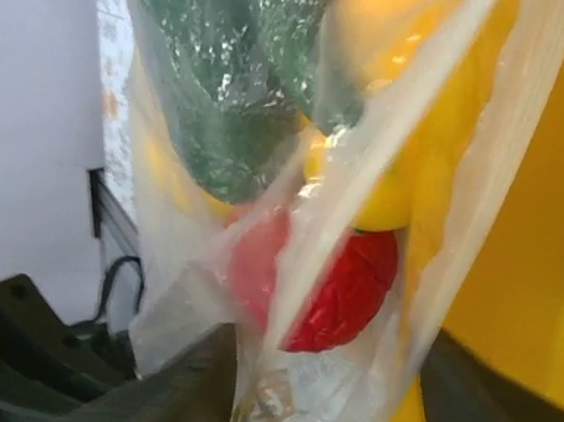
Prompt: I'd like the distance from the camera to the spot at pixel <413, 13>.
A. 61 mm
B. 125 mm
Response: B

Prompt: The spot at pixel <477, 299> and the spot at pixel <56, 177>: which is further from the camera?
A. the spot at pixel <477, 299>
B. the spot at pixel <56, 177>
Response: B

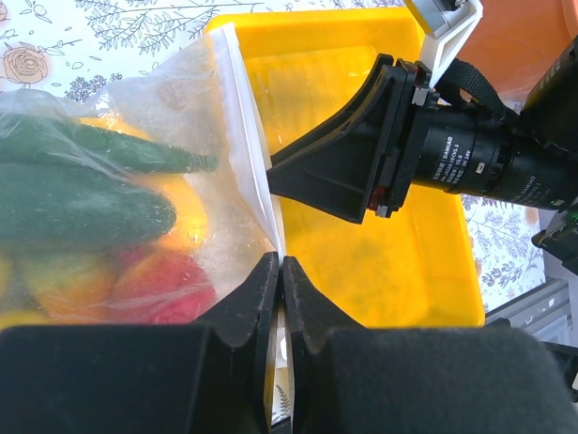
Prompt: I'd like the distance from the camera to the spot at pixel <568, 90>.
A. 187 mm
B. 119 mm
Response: A

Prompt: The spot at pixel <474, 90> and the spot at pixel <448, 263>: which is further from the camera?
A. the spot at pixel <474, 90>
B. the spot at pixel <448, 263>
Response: B

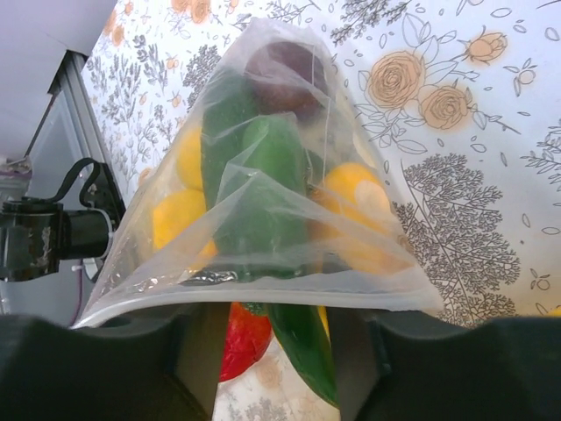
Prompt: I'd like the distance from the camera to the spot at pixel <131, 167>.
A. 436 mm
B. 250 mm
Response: A

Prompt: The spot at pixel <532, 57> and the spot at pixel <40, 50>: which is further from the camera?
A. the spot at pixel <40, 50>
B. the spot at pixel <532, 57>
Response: A

